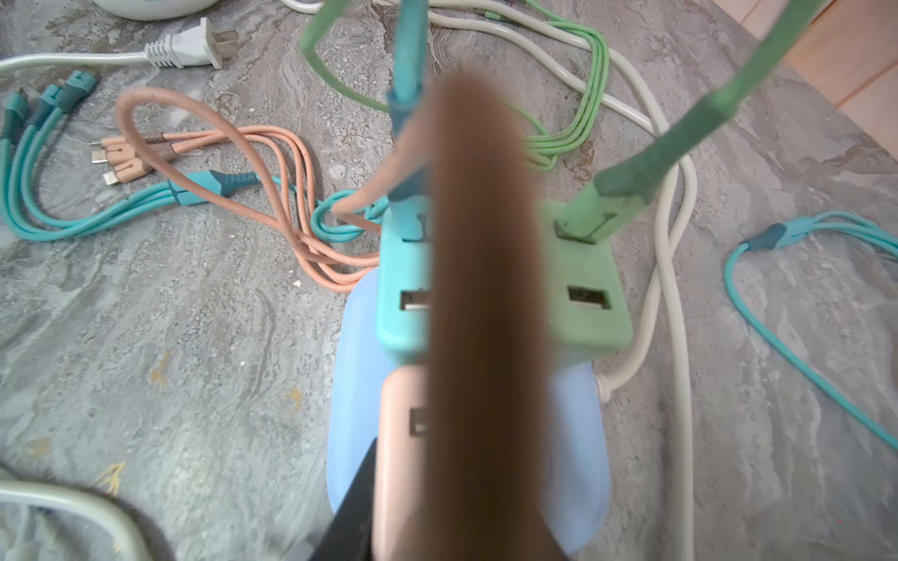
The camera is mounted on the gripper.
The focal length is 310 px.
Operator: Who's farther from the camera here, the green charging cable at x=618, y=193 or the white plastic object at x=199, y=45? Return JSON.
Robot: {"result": "white plastic object"}
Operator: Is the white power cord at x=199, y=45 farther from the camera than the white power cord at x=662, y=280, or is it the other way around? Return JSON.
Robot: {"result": "white power cord at x=199, y=45"}
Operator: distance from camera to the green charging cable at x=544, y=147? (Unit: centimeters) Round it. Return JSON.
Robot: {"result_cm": 20}
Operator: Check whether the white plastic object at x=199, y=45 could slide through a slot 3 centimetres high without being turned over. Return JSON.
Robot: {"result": true}
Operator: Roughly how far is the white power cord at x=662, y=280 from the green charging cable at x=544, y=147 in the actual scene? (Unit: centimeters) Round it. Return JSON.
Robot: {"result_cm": 10}
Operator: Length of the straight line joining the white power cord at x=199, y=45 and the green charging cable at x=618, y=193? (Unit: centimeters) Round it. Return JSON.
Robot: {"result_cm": 27}
